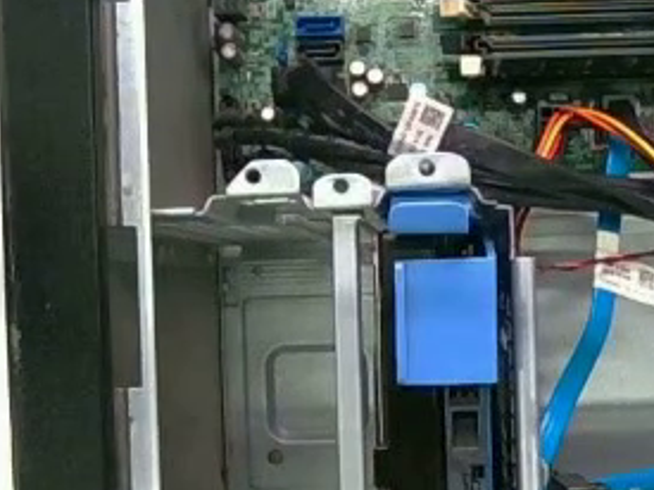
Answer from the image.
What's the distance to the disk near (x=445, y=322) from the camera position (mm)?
195
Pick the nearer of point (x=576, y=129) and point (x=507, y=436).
point (x=507, y=436)
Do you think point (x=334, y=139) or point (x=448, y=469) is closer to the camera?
point (x=448, y=469)
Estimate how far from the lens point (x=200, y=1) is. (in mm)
324
